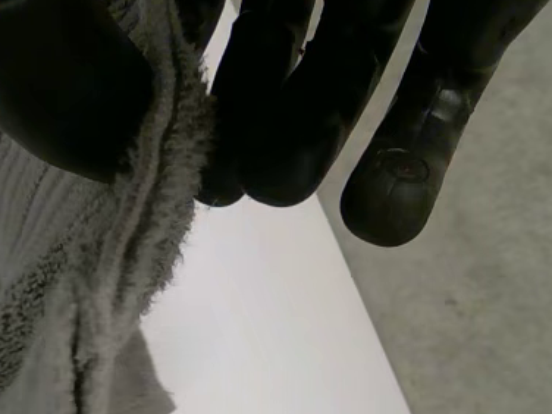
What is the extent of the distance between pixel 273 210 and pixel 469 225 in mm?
237

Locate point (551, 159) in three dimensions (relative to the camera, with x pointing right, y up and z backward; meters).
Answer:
(0.302, 0.051, -0.683)

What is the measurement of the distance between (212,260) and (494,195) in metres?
0.362

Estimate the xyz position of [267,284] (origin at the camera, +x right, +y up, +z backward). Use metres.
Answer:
(-0.009, -0.081, -0.605)

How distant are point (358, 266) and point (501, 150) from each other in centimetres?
22.5

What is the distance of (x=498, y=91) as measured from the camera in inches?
27.79

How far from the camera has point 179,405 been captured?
422 mm

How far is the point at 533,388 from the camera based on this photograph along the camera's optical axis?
69.9 cm

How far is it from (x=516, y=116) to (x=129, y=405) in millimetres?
540

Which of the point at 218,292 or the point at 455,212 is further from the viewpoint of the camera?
the point at 455,212

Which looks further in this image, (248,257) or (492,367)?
(492,367)

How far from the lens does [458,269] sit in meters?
0.734

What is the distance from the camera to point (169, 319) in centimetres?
45.8

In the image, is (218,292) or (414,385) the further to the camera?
(414,385)

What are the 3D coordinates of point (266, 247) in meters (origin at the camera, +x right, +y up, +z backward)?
(-0.011, -0.044, -0.636)

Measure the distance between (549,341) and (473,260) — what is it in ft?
0.399

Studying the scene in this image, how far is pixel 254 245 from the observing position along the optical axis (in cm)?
61.9

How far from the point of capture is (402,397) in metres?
0.772

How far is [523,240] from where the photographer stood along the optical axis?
2.292ft

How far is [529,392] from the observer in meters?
0.701

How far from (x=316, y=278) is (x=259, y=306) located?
0.149 metres
